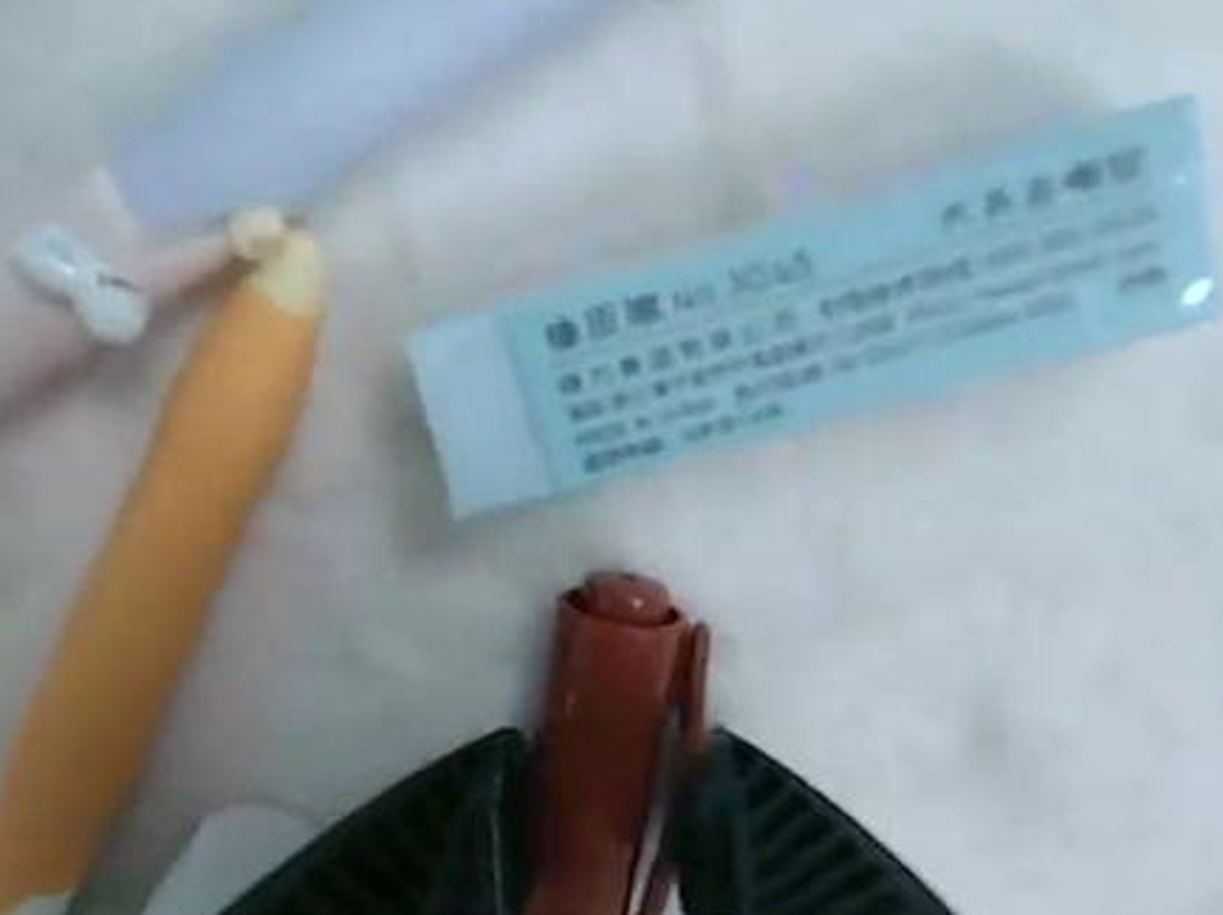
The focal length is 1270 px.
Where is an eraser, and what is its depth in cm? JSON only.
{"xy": [1057, 249], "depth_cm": 11.7}
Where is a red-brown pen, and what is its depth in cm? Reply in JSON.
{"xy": [625, 676], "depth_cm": 13.1}
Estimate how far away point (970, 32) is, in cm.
11.9
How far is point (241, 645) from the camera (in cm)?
14.0
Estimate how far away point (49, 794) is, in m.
0.134
